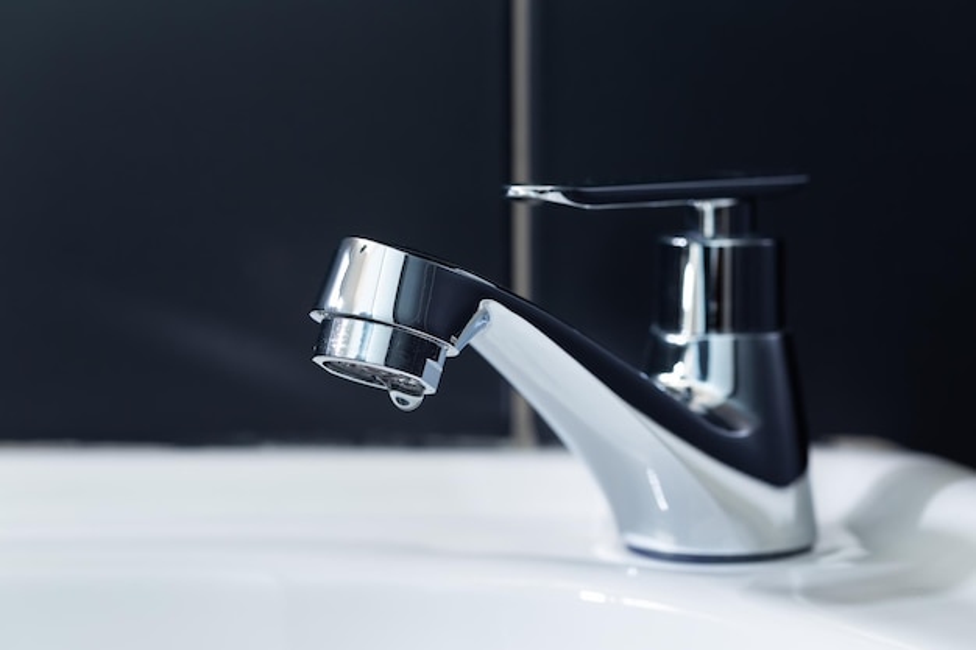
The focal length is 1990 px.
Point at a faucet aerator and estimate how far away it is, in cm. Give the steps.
Position in the image: (381, 357)
Edges: (320, 335), (440, 377)
Size in pixels = sqrt((440 - 320)**2 + (377 - 335)**2) = 127 px
True size ~ 2.9 cm
Distance = focal length * true size / size in pixels = 1990 * 2.9 / 127 = 45.4 cm
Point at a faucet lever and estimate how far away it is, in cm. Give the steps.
Position in the image: (674, 194)
Edges: (505, 194), (808, 181)
Size in pixels = sqrt((808 - 505)**2 + (194 - 181)**2) = 303 px
True size ~ 7.5 cm
Distance = focal length * true size / size in pixels = 1990 * 7.5 / 303 = 49.3 cm
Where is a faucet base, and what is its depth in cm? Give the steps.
Position in the image: (719, 557)
Edges: (627, 549), (813, 547)
Size in pixels = sqrt((813 - 627)**2 + (549 - 547)**2) = 186 px
True size ~ 4.7 cm
Distance = focal length * true size / size in pixels = 1990 * 4.7 / 186 = 50.3 cm
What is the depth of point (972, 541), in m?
0.50
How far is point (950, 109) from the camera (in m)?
0.57
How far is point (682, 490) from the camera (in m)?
0.50
